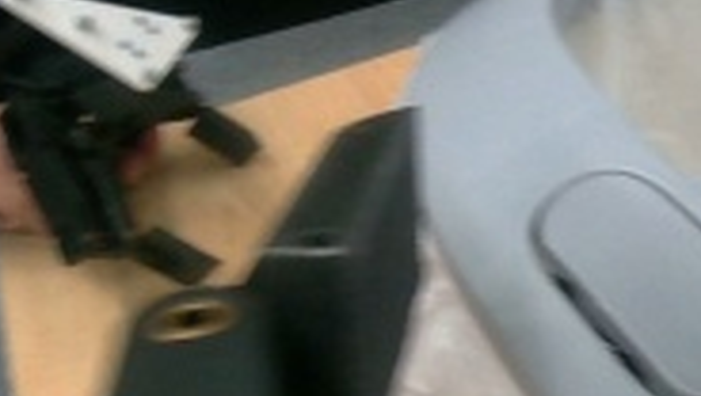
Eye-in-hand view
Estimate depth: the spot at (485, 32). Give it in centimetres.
15.7 centimetres.
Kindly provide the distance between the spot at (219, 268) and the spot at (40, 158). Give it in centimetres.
10.5 centimetres.
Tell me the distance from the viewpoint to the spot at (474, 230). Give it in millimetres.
124 millimetres.
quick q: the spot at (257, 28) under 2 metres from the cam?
Yes.
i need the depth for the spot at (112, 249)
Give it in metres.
0.434 metres.
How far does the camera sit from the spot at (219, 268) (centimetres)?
47.2 centimetres.
